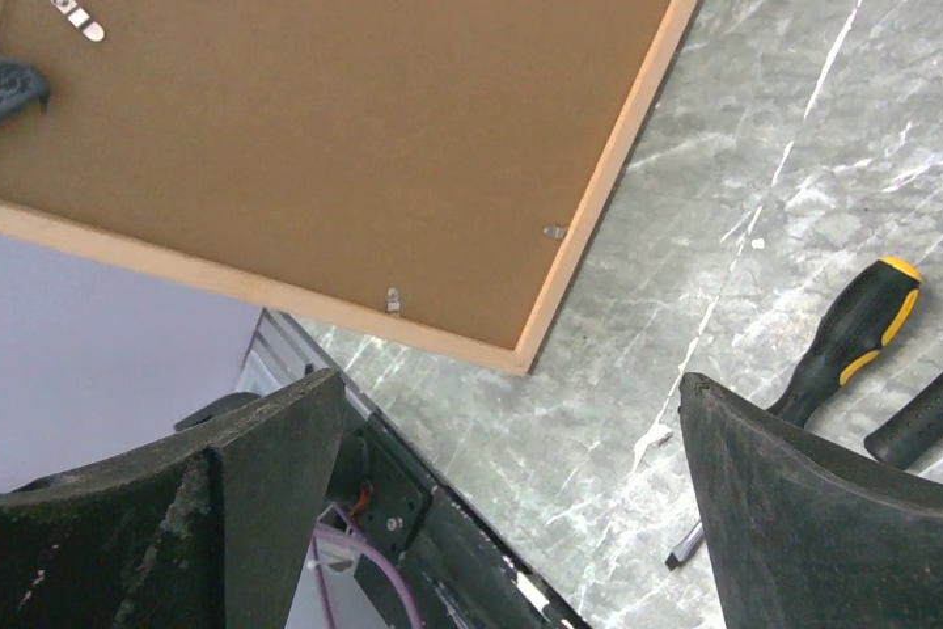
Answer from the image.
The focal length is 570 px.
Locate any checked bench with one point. no checked bench in view
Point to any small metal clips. (393, 302)
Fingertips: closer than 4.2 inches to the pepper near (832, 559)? no pepper visible
